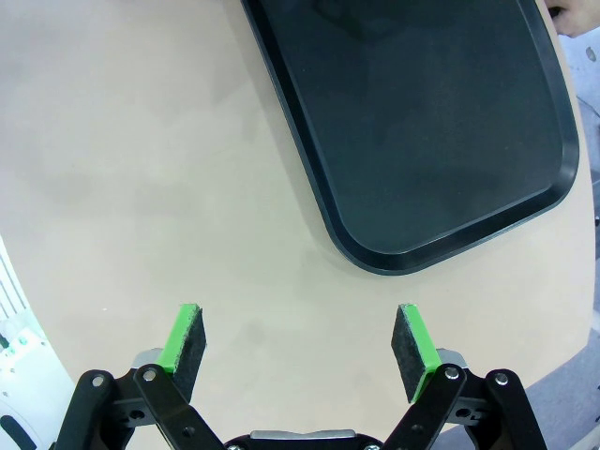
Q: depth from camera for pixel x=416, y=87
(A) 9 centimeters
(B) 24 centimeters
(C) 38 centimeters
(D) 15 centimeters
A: (B) 24 centimeters
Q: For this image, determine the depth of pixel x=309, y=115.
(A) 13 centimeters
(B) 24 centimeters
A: (B) 24 centimeters
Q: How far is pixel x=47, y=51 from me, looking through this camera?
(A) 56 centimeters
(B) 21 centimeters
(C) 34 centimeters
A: (B) 21 centimeters
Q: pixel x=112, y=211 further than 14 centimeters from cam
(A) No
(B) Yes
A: (B) Yes
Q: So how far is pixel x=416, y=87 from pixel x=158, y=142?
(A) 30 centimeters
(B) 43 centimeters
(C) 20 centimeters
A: (C) 20 centimeters
